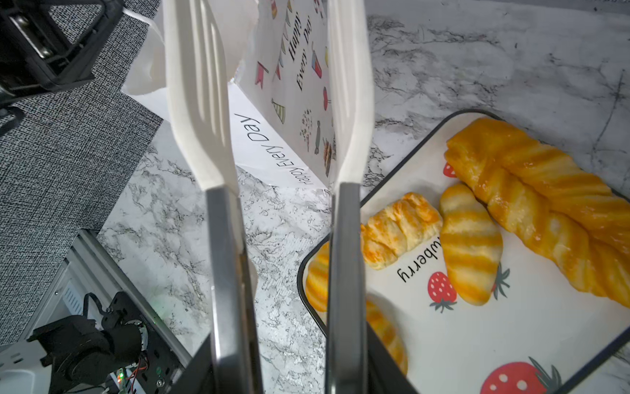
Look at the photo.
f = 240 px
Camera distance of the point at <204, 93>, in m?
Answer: roughly 0.073 m
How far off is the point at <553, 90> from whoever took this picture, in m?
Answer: roughly 0.343 m
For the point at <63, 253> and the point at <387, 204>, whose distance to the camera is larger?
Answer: the point at <63, 253>
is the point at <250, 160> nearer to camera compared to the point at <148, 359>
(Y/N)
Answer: Y
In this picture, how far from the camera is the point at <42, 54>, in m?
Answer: roughly 0.161 m
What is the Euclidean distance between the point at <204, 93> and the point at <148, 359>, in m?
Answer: roughly 0.523 m
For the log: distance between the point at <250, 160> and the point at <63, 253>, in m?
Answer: roughly 0.610 m
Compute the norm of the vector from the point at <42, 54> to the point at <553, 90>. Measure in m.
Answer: roughly 0.553 m
